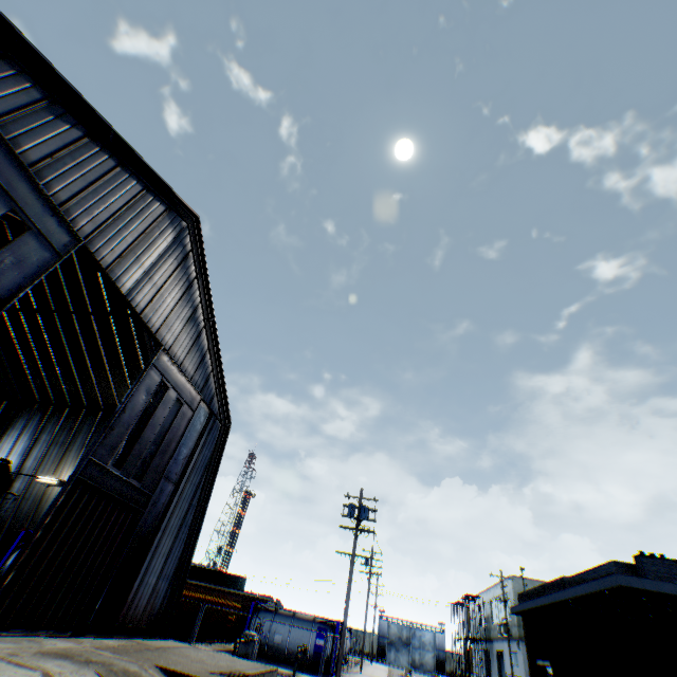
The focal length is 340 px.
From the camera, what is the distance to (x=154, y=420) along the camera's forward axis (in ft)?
52.3

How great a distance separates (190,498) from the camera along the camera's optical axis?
19.3m

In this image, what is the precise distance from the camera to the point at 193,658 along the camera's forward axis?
532 inches

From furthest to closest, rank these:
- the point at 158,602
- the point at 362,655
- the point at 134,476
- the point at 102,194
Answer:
the point at 362,655 → the point at 158,602 → the point at 134,476 → the point at 102,194

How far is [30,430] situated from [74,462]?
5244mm

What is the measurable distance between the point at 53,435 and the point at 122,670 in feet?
67.4

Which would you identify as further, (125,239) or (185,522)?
(185,522)

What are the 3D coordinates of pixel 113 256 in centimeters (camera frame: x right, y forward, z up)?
(-891, 1342, 325)

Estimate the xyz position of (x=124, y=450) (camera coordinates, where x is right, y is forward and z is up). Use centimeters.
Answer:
(-915, 1445, -477)

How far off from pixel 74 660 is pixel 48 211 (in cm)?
1298

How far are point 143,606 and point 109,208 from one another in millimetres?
18038

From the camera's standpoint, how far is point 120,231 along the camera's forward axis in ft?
44.8

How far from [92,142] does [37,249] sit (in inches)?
185

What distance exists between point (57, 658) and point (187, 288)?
47.1ft

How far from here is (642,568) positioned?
2017cm

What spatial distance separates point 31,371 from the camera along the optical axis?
2483 cm

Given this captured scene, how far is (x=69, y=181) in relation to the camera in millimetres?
11539

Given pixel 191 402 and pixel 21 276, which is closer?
pixel 21 276

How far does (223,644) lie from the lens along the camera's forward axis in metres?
26.3

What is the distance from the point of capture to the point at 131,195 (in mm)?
14109

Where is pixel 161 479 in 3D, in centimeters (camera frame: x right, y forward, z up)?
(-863, 1648, -688)

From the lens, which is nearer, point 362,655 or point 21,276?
point 21,276

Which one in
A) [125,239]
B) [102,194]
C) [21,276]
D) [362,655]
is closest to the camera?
[21,276]
